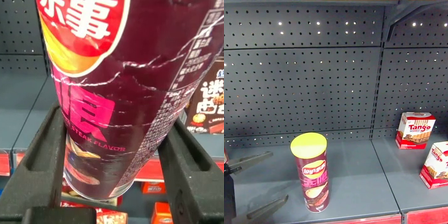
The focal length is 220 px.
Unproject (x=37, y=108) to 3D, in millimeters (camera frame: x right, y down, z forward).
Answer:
(-167, -7, 465)

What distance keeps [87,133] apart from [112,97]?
0.025 meters

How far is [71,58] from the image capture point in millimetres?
60

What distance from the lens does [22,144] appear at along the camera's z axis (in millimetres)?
391

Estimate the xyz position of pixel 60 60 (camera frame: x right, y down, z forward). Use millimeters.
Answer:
(-16, -16, 65)

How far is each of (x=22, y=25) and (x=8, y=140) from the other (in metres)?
0.298

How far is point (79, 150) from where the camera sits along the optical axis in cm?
10.0

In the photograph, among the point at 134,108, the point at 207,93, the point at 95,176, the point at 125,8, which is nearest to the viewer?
the point at 125,8

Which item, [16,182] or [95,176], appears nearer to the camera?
[16,182]

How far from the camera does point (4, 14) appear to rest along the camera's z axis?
0.498 meters

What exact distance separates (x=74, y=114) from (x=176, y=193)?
0.052m

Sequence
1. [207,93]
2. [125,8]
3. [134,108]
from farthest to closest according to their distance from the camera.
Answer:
[207,93], [134,108], [125,8]

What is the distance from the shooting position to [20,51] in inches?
22.16

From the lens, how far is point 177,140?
102mm

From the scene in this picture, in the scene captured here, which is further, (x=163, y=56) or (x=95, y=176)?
(x=95, y=176)

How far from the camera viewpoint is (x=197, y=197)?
0.073 metres

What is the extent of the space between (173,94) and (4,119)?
445 mm

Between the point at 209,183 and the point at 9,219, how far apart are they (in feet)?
0.223

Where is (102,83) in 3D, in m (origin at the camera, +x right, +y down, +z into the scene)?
(-0.003, -0.008, 0.063)

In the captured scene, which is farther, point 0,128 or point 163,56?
point 0,128

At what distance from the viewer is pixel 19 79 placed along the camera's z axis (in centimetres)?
54.8

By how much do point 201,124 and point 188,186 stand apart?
352 mm

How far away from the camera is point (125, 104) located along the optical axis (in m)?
0.068
